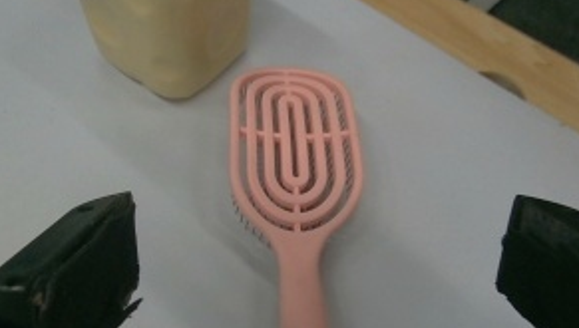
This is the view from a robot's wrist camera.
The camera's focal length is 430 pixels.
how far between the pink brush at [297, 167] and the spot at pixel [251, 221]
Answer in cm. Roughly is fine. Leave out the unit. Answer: 4
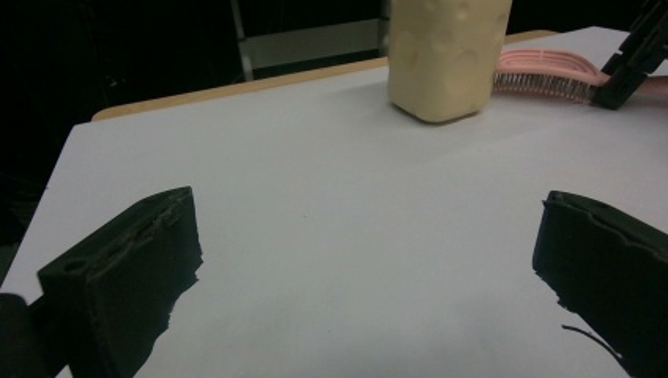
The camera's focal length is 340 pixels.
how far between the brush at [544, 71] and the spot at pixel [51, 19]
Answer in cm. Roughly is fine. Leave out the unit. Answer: 136
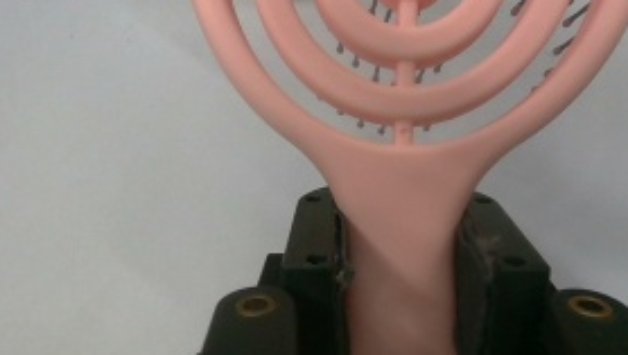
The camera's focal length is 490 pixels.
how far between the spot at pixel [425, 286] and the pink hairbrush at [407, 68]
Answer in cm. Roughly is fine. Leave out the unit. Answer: 3
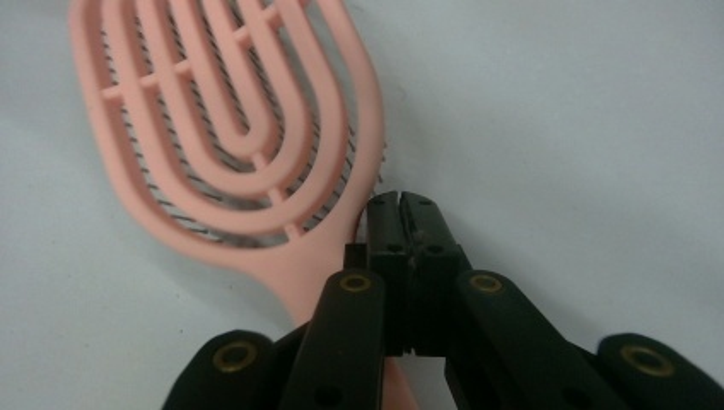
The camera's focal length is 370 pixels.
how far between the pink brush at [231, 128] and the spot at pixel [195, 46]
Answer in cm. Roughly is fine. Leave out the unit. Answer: 2
